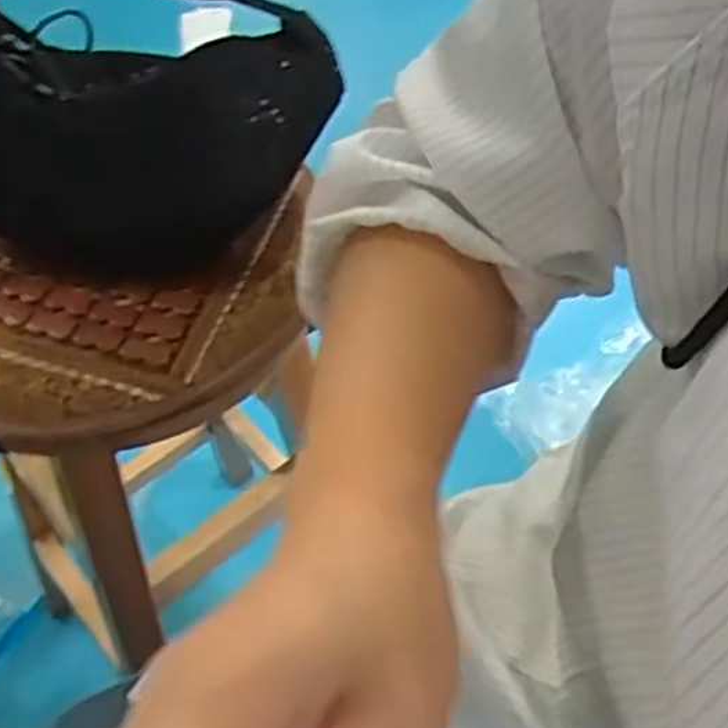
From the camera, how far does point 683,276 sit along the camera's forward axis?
0.796 feet

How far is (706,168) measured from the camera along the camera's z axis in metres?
0.21

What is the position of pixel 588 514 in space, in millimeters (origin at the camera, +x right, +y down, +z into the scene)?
(82, 55, 324)

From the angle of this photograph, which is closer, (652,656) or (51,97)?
(652,656)

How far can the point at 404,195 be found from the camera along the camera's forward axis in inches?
12.73

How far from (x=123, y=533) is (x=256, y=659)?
43.9cm

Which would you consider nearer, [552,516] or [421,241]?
[421,241]

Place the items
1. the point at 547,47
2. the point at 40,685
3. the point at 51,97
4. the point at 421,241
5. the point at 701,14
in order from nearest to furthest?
the point at 701,14 < the point at 547,47 < the point at 421,241 < the point at 51,97 < the point at 40,685

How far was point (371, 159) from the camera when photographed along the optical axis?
0.33m

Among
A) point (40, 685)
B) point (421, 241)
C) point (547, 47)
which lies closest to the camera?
point (547, 47)

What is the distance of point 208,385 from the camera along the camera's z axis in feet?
1.56

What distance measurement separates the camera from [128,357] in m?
0.47

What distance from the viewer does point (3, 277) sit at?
20.39 inches

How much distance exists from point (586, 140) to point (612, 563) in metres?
0.14

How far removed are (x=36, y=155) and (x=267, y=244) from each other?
0.14 metres

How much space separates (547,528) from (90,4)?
390 millimetres

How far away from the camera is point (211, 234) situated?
1.682 ft

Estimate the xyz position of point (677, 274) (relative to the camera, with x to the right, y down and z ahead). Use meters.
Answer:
(0.086, -0.025, 0.244)

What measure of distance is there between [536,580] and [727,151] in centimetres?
28.6

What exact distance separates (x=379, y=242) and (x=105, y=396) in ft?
0.70

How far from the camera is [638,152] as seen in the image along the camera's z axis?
21.7 centimetres

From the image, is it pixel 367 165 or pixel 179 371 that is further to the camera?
pixel 179 371

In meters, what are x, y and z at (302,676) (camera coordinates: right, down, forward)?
(-0.013, 0.067, 0.187)
